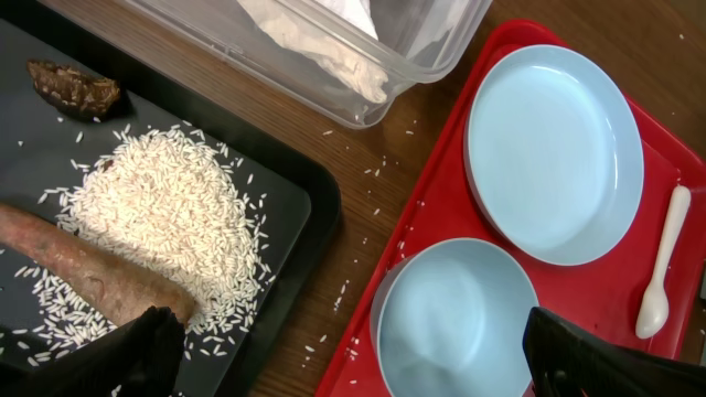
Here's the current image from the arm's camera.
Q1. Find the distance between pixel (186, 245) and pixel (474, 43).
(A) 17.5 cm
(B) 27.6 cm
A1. (B) 27.6 cm

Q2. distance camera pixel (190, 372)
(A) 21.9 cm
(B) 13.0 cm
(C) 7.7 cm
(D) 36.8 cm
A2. (A) 21.9 cm

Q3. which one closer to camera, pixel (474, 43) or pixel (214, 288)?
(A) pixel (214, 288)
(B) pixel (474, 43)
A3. (A) pixel (214, 288)

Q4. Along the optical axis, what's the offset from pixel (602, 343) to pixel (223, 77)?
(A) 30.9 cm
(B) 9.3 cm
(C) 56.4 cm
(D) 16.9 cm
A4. (D) 16.9 cm

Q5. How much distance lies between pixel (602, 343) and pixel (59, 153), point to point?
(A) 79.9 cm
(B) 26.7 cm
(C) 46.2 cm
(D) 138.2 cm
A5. (B) 26.7 cm

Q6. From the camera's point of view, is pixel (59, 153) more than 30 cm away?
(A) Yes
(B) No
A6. (B) No

